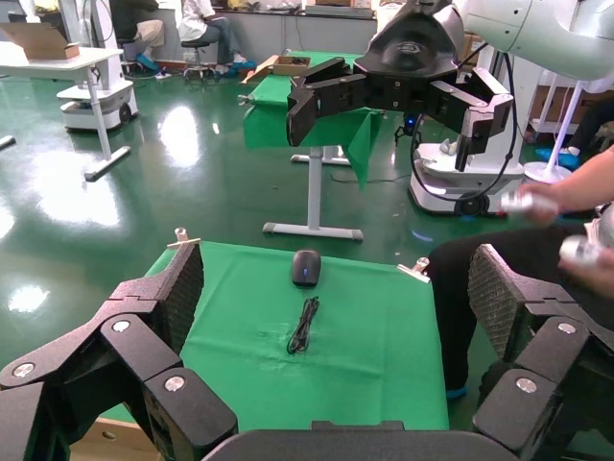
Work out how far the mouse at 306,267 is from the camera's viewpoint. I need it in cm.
Roughly 85.7 cm from the viewpoint.
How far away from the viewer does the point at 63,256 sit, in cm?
It's roughly 219.8 cm from the lens.
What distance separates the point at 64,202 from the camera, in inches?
The camera is 104.0 in from the point at 64,202.
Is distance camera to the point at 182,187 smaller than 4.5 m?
Yes
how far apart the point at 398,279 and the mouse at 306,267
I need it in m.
approx 0.201 m
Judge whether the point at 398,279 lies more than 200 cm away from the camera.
No
